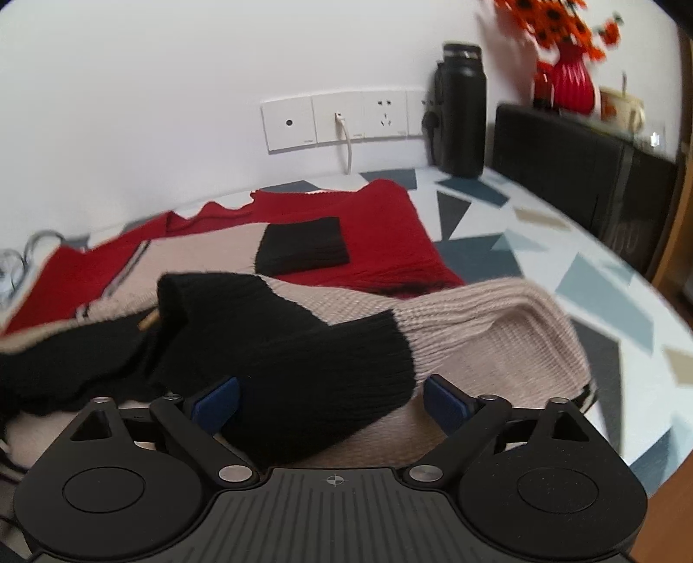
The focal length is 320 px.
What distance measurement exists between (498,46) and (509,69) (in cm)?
5.5

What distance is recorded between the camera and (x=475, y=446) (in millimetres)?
63

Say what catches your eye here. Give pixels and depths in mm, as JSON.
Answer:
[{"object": "patterned table", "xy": [542, 243], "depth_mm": 320}, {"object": "black pocket", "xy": [303, 247], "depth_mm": 286}, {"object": "black box", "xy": [585, 173], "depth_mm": 327}, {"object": "black cuff", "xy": [303, 373], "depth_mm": 120}, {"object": "black bottle", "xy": [461, 108], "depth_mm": 427}]

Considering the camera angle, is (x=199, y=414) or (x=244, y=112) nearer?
(x=199, y=414)

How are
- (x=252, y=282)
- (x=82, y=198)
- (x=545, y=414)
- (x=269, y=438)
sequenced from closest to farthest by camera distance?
(x=545, y=414) < (x=269, y=438) < (x=252, y=282) < (x=82, y=198)

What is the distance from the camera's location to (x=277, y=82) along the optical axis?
0.428 meters

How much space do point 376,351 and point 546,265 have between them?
27.0cm

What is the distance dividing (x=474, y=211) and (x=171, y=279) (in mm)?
373

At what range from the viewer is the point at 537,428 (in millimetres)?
65

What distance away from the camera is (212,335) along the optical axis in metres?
0.157

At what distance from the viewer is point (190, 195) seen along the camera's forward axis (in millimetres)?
507

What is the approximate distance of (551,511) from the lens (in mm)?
38

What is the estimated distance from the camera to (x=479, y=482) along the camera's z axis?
5.0cm

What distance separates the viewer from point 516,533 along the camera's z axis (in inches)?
1.37

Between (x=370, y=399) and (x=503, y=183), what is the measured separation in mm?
517

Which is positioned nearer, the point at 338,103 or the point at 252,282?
the point at 252,282

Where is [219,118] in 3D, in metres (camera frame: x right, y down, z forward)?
(-0.183, -0.294, 0.442)

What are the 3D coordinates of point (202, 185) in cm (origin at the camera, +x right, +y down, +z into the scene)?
(-22.4, -19.6, 50.2)
